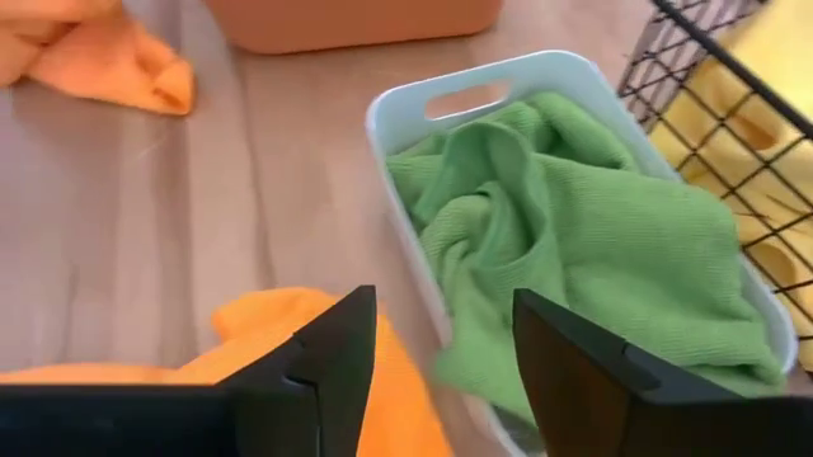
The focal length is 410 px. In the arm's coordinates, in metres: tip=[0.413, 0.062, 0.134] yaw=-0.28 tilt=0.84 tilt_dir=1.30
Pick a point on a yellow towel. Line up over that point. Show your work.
Yellow towel: at (769, 42)
Where the gripper would land: (437, 352)
Gap right in the image ≈ 0.198 m
Gap up in the image ≈ 0.175 m
Image right, in the arm's axes = (cos(yaw), sin(yaw)) = (cos(-0.28), sin(-0.28)) = (0.961, -0.276)
Image up, in the arm's axes = (-sin(yaw), cos(yaw)) = (0.276, 0.961)
Move = gap right · image right + gap up · image up = 0.198 · (0.961, -0.276) + 0.175 · (0.276, 0.961) = (0.239, 0.114) m
Goal = tip + move = (0.413, 0.062) + (0.239, 0.114) = (0.652, 0.176) m
Distance to move = √(0.239² + 0.114²) = 0.265 m
Lined up before moving (within 0.02 m)? 0.265 ≥ 0.02, so no
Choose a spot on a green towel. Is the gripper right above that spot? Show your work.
Green towel: at (540, 216)
Where the gripper would land: (437, 352)
Gap right in the image ≈ 0.046 m
Gap up in the image ≈ 0.055 m
Image right, in the arm's axes = (cos(yaw), sin(yaw)) = (cos(-0.28), sin(-0.28)) = (0.961, -0.276)
Image up, in the arm's axes = (-sin(yaw), cos(yaw)) = (0.276, 0.961)
Move = gap right · image right + gap up · image up = 0.046 · (0.961, -0.276) + 0.055 · (0.276, 0.961) = (0.059, 0.040) m
Goal = tip + move = (0.413, 0.062) + (0.059, 0.040) = (0.472, 0.102) m
Distance to move = √(0.059² + 0.040²) = 0.071 m
Lined up (within 0.02 m)? 0.071 ≥ 0.02, so no
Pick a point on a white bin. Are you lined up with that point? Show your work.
White bin: at (549, 70)
Where the gripper would land: (437, 352)
Gap right in the image ≈ 0.069 m
Gap up in the image ≈ 0.160 m
Image right, in the arm's axes = (cos(yaw), sin(yaw)) = (cos(-0.28), sin(-0.28)) = (0.961, -0.276)
Image up, in the arm's axes = (-sin(yaw), cos(yaw)) = (0.276, 0.961)
Move = gap right · image right + gap up · image up = 0.069 · (0.961, -0.276) + 0.160 · (0.276, 0.961) = (0.110, 0.135) m
Goal = tip + move = (0.413, 0.062) + (0.110, 0.135) = (0.523, 0.197) m
Distance to move = √(0.110² + 0.135²) = 0.174 m
Lined up (within 0.02 m)? 0.174 ≥ 0.02, so no
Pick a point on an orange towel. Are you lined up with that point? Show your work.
Orange towel: at (74, 43)
Where the gripper would land: (437, 352)
Gap right in the image ≈ -0.259 m
Gap up in the image ≈ 0.224 m
Image right, in the arm's axes = (cos(yaw), sin(yaw)) = (cos(-0.28), sin(-0.28)) = (0.961, -0.276)
Image up, in the arm's axes = (-sin(yaw), cos(yaw)) = (0.276, 0.961)
Move = gap right · image right + gap up · image up = -0.259 · (0.961, -0.276) + 0.224 · (0.276, 0.961) = (-0.187, 0.287) m
Goal = tip + move = (0.413, 0.062) + (-0.187, 0.287) = (0.226, 0.349) m
Distance to move = √((-0.187)² + 0.287²) = 0.343 m
Lined up (within 0.02 m)? 0.343 ≥ 0.02, so no
